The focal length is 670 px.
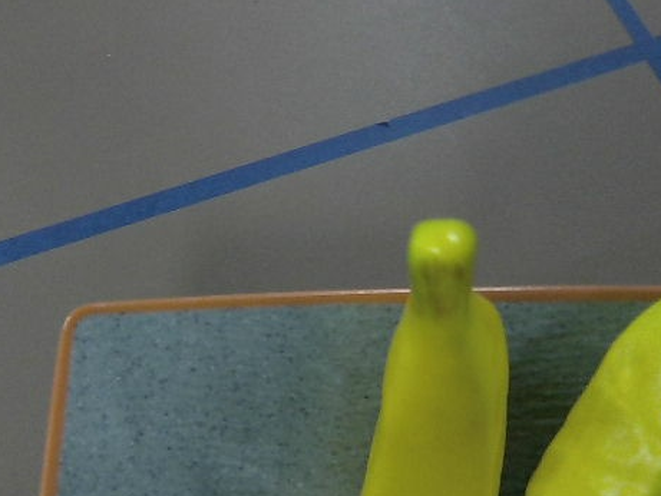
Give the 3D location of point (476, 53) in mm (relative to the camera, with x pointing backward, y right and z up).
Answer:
(-315, 66, 88)

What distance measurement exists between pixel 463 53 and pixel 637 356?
0.585 feet

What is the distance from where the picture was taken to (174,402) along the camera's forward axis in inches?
7.27

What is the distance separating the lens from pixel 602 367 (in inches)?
7.35

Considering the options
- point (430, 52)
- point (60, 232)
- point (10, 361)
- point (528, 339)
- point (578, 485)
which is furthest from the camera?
point (430, 52)

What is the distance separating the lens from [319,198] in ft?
0.912

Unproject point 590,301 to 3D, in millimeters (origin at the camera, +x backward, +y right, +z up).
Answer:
(-206, 78, -16)

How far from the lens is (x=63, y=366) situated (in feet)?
0.575

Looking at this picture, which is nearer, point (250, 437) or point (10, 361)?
point (250, 437)

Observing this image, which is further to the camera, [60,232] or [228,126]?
[228,126]

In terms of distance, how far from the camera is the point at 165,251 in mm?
261

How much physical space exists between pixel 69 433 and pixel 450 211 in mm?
176

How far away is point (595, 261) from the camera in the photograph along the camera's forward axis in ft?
0.927

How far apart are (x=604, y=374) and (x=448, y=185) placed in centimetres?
12.2

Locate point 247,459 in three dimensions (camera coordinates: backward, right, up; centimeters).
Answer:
(-18.8, -2.4, -6.1)

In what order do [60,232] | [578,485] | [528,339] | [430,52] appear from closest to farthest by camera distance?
[578,485], [528,339], [60,232], [430,52]

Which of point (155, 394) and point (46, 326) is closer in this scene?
point (155, 394)

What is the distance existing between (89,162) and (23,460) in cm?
12.0

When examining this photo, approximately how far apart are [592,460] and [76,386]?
0.137 metres

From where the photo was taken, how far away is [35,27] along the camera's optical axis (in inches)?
11.51

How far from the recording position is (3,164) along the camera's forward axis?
0.266m

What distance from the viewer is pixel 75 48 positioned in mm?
291
